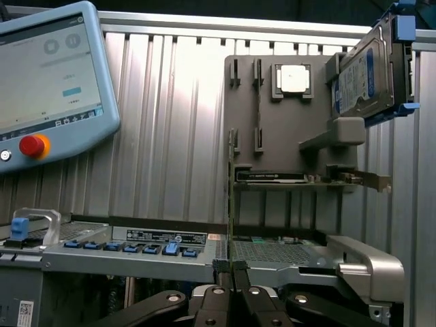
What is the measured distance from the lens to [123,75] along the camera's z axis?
43.5cm

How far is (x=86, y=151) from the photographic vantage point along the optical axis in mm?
427

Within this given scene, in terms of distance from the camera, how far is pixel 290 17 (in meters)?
1.328

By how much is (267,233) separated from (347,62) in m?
0.269

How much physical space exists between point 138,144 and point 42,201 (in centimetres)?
17.8

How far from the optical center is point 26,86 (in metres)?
0.402

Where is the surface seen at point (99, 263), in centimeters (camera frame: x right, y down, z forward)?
(-11.1, 9.1, 25.1)

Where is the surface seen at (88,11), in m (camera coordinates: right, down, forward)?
(-0.194, -0.234, 0.400)

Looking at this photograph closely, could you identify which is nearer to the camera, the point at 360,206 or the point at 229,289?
the point at 229,289

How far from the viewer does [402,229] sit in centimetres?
41.7

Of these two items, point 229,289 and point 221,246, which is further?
point 221,246

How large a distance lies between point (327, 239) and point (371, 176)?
10.3 centimetres

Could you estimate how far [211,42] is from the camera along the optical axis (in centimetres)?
43.9

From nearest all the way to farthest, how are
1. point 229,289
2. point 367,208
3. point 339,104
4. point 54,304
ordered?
point 229,289 < point 54,304 < point 339,104 < point 367,208

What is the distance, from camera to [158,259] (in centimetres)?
25.7

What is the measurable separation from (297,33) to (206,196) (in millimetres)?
309

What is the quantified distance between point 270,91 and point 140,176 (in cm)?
24.5

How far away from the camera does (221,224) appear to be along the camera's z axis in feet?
1.320

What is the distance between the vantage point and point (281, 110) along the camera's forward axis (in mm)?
421

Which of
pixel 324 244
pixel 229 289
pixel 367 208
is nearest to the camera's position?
pixel 229 289

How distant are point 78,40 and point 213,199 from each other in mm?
316

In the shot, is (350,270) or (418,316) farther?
(418,316)

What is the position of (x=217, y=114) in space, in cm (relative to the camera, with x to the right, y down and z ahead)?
(0.0, -8.4, 43.0)
